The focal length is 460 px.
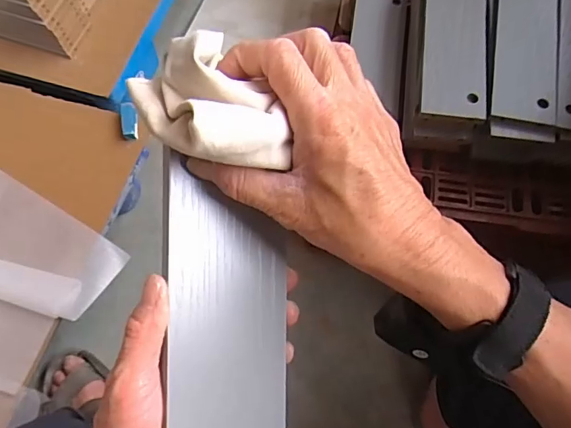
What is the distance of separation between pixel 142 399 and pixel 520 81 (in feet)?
1.857

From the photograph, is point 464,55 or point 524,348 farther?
point 464,55

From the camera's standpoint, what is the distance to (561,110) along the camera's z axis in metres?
0.557

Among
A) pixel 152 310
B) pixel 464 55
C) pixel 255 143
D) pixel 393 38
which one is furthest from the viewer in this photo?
pixel 393 38

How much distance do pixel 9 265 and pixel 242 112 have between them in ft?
2.071

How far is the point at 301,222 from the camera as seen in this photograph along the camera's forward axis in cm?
25.0

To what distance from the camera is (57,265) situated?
27.94 inches

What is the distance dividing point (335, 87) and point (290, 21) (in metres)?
0.825

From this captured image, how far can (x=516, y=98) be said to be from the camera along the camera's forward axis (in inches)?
22.29

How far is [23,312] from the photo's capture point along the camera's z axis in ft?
2.227

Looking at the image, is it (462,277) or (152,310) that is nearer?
(462,277)

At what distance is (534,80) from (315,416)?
2.041 feet

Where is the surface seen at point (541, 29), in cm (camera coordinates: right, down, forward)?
(33.8, -24.3, 59.8)

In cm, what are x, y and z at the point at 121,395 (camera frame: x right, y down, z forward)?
(-9.1, 10.1, 26.0)

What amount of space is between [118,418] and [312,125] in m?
0.194

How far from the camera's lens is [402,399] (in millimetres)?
770

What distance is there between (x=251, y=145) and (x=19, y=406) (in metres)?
0.617

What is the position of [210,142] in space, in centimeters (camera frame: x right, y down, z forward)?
(-3.5, -3.4, 22.1)

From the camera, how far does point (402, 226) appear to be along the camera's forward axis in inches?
9.42

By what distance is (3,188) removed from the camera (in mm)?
745

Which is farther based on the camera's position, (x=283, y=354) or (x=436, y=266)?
(x=283, y=354)

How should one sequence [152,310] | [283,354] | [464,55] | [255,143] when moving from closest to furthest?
[255,143]
[152,310]
[283,354]
[464,55]

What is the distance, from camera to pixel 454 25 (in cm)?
60.0
